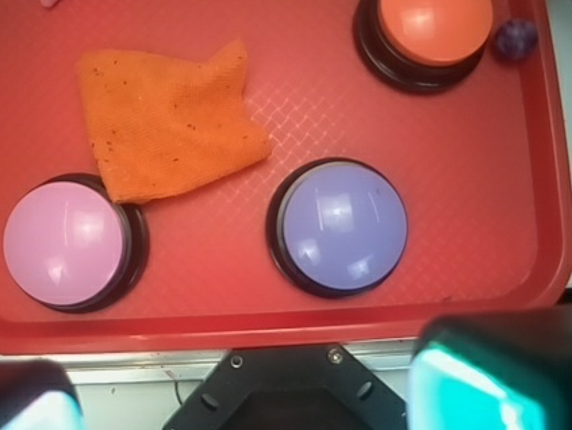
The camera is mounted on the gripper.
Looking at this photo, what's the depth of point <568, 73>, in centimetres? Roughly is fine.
approx. 33 centimetres
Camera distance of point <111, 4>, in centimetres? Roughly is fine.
approx. 29 centimetres
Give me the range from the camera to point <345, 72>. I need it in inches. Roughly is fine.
approx. 12 inches
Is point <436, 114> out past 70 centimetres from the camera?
no
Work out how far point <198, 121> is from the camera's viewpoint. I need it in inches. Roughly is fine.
approx. 11 inches
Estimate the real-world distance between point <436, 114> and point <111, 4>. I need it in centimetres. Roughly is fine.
approx. 23 centimetres
